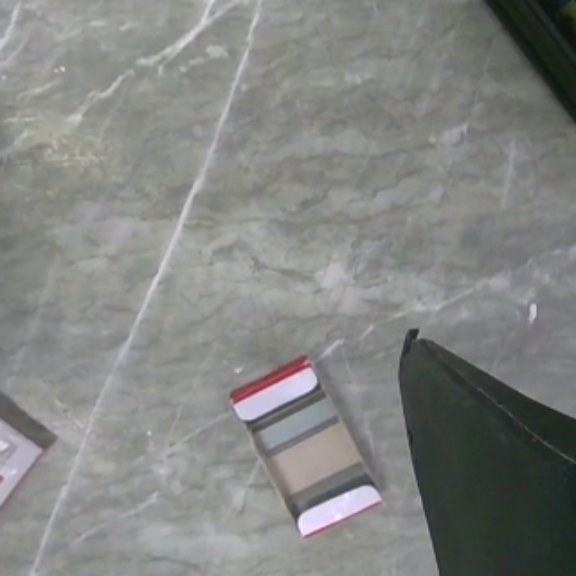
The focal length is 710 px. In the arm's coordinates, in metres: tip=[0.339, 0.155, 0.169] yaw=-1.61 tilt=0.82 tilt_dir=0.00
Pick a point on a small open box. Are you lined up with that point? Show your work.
Small open box: pixel (305, 447)
Where the gripper would land, going straight down: (229, 285)
Gap right in the picture: about 0.033 m
Gap up in the picture: about -0.070 m
Picture right, in the arm's axes = (cos(yaw), sin(yaw)) = (cos(-1.61), sin(-1.61)) = (-0.039, -0.999)
Picture up, in the arm's axes = (-sin(yaw), cos(yaw)) = (0.999, -0.039)
Move = gap right * picture right + gap up * picture up = 0.033 * (-0.039, -0.999) + (-0.070) * (0.999, -0.039) = (-0.071, -0.030) m
New position = tip + move = (0.339, 0.155) + (-0.071, -0.030) = (0.268, 0.125) m
Length of the move = sqrt((-0.071)^2 + (-0.030)^2) = 0.077 m
Lined up (within 0.02 m)? 0.077 >= 0.02, so no
